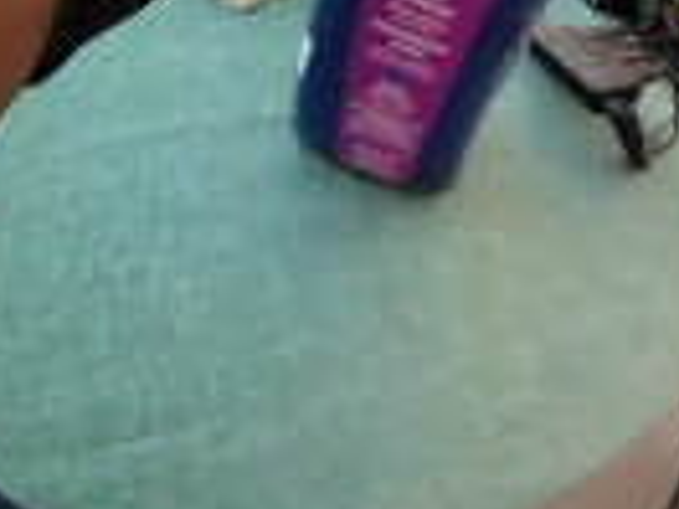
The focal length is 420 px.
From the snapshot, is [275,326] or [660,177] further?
[660,177]

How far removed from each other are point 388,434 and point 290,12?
0.239 metres

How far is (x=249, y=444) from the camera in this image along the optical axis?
0.466 ft

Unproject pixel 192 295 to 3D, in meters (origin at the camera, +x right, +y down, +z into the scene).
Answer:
(-0.059, 0.015, 0.163)

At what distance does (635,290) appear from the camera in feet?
0.613

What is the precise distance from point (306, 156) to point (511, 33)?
0.348ft

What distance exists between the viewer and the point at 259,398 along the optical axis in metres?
0.150

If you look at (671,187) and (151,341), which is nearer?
(151,341)

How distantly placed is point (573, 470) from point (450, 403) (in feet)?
0.222

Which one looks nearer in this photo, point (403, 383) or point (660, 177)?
point (403, 383)

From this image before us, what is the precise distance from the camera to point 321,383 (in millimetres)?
157

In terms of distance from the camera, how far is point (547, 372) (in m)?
0.167

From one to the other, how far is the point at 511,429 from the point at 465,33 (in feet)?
0.521

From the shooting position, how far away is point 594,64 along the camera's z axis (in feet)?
0.723

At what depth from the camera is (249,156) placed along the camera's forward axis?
0.633ft

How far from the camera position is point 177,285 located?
163 millimetres

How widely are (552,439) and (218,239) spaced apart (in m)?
0.167

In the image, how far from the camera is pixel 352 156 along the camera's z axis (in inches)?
7.42

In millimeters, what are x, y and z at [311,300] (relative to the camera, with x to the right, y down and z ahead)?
(-12, 18, 170)

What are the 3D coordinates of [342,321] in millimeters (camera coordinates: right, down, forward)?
(1, 26, 169)

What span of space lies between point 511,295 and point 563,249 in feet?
0.139
